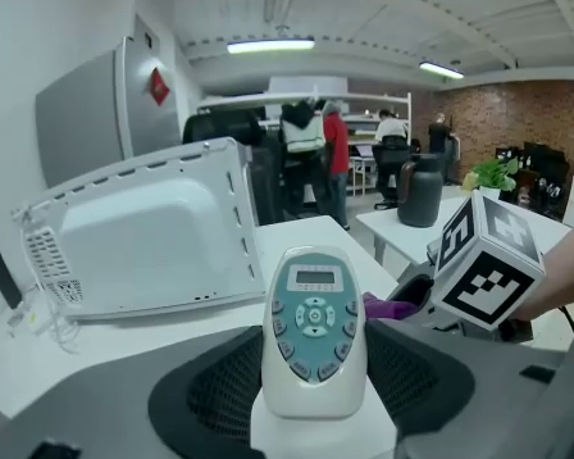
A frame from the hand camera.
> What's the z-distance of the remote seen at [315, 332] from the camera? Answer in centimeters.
8.7
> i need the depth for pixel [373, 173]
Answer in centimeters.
338.1
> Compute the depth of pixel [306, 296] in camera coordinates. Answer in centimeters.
9.8
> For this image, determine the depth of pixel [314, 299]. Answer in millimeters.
97
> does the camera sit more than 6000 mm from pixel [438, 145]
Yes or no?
no
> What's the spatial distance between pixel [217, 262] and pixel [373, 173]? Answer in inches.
147.0
